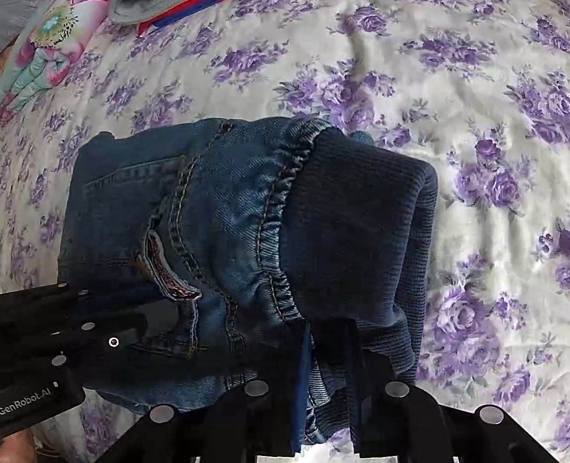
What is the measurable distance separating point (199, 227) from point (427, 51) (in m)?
0.191

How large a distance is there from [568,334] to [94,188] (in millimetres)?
303

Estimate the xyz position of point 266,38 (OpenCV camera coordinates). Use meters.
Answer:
(-0.021, -0.163, 0.225)

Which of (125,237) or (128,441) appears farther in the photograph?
(125,237)

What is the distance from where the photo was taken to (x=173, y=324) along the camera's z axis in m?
0.147

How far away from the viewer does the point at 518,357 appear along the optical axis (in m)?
0.117

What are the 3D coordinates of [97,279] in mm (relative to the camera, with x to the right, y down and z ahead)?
(-122, 28, 171)

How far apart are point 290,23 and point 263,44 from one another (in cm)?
3.2

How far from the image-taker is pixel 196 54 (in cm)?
25.3

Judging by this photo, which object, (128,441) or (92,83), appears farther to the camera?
(92,83)

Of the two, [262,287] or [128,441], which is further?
[262,287]

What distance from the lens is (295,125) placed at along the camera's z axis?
110 mm

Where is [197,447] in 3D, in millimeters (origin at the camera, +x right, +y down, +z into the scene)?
(-24, 53, 62)

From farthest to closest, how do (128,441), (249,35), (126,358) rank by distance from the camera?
(249,35)
(126,358)
(128,441)

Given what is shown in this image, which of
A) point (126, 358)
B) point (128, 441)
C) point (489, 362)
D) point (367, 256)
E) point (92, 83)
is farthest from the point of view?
point (92, 83)

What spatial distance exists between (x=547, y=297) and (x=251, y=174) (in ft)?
0.528

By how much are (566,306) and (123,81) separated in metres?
0.451

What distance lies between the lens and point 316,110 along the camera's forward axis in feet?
0.631

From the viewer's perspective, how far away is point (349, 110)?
0.607 feet

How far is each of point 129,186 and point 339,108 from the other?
13.8 centimetres

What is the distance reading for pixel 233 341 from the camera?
14.3cm

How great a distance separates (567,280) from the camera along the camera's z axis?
0.115 meters

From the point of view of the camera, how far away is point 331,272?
4.13 inches
